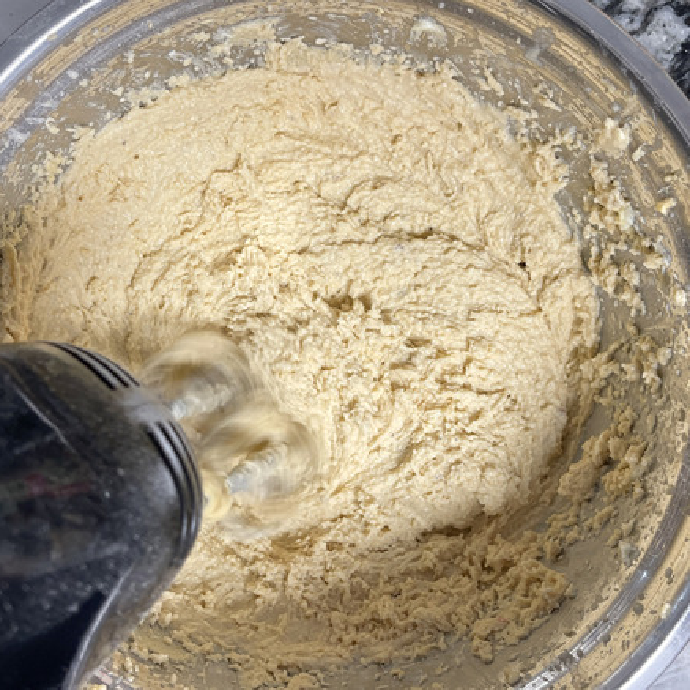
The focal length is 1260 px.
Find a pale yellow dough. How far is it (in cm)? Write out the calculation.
Position in the image: (341, 336)
Opposite edges: (218, 76), (482, 657)
Apparent size = √((482 − 218)² + (657 − 76)²) = 638 px
True size ≈ 19.5 cm
Depth = focal length × true size / apparent size = 1260 × 19.5 / 638 = 38.5 cm
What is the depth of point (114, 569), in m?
0.280
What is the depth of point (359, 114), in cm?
38.4
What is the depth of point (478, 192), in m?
0.385
